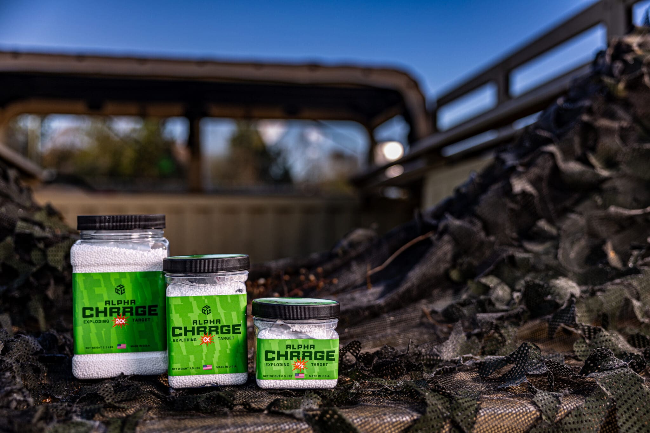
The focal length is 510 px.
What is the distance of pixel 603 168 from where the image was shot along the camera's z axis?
1065 mm

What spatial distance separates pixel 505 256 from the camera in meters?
0.98

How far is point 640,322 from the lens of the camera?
0.87m

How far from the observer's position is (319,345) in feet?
2.00

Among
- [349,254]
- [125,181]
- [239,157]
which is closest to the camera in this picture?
[349,254]

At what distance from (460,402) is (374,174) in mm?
1819

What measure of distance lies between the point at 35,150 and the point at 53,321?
760cm

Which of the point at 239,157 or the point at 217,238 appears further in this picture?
the point at 239,157

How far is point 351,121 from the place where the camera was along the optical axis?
110 inches

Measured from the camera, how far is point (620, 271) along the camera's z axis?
937 mm

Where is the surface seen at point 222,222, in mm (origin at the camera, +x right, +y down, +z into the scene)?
(-471, 29, 2361)

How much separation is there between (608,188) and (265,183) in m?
10.1

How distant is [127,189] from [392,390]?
7.75 ft

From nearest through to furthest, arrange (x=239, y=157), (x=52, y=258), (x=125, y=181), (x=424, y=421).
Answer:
(x=424, y=421) < (x=52, y=258) < (x=125, y=181) < (x=239, y=157)

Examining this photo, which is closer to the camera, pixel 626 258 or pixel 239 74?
pixel 626 258

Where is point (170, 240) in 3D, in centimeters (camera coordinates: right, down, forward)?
(-67, 10, 221)

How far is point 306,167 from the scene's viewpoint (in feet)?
37.6

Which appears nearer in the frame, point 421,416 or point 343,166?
point 421,416

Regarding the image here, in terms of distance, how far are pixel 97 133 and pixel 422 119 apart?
50.3 ft

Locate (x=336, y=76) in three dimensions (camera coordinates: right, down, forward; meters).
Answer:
(0.05, -0.61, 2.24)

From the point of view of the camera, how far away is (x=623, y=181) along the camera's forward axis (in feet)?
3.45

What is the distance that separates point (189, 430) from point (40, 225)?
0.72 m

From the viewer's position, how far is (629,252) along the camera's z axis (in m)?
0.99
